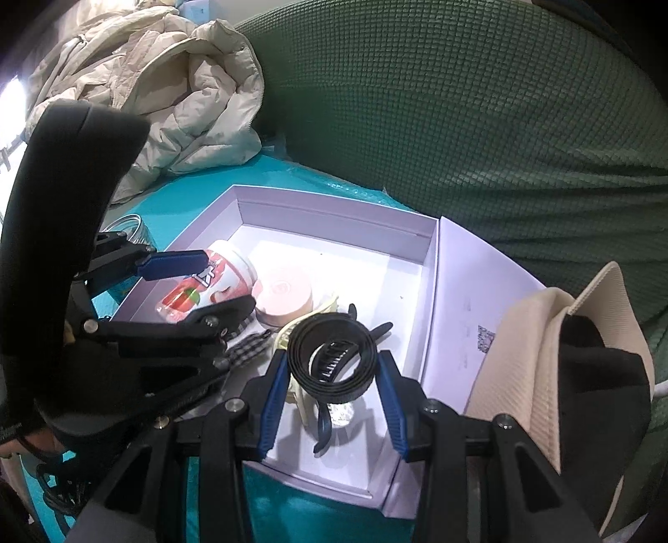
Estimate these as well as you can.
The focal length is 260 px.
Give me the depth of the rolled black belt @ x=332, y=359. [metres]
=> 0.171 m from the camera.
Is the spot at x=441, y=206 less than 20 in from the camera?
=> Yes.
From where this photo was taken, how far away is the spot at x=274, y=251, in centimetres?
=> About 26.5 cm from the camera.
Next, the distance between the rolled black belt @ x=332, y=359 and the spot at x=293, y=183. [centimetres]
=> Roughly 29.0 cm.
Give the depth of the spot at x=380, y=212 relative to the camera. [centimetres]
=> It's about 22.7 cm away.
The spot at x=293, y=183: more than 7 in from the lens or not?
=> Yes.
